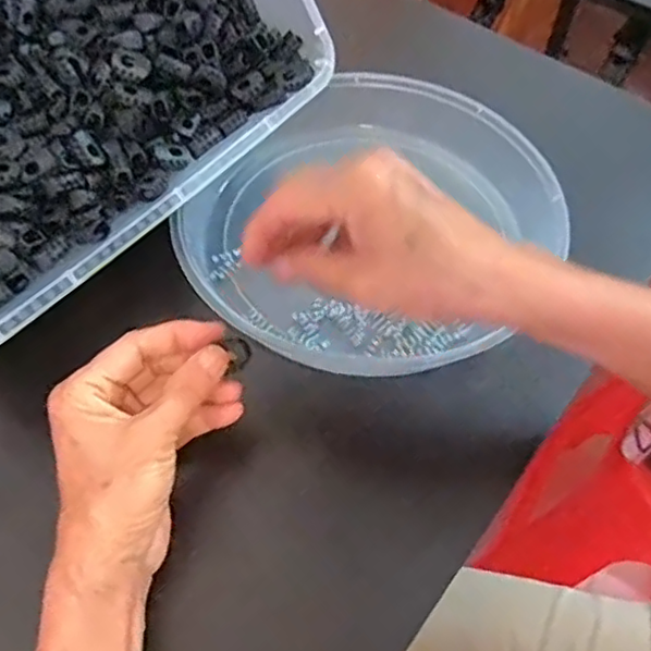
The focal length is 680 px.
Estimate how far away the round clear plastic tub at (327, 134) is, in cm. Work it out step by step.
Edge pixels: (259, 344), (515, 126)
True size ≈ 21.6 cm
Apparent size = √((515 − 259)² + (344 − 126)²) = 336 px
Depth = focal length × true size ÷ apparent size = 680 × 21.6 ÷ 336 = 43.7 cm
